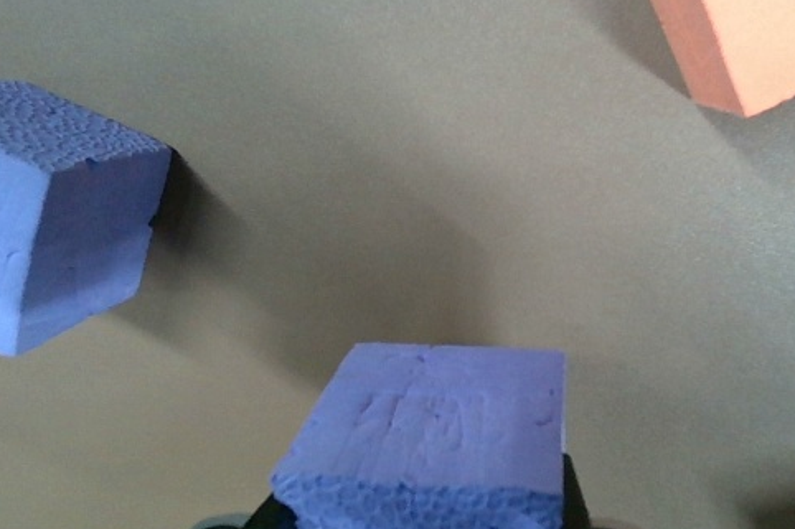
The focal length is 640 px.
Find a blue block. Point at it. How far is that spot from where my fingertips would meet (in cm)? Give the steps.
Where the fingertips would meet: pixel (435, 505), depth ~ 16.4 cm
Blue block: pixel (50, 183), depth ~ 16.5 cm
Ahead = object depth - fingertip depth = 16.5 - 16.4 = 0.1 cm
Right of the fingertips ~ -10.1 cm
Down from the fingertips ~ -8.3 cm
Straight-line distance = sqrt(ahead**2 + right**2 + down**2) = sqrt(0.1**2 + (-10.1)**2 + (-8.3)**2) = 13.1 cm
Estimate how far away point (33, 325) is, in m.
0.185
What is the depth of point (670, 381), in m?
0.222
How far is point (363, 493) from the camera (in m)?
0.125
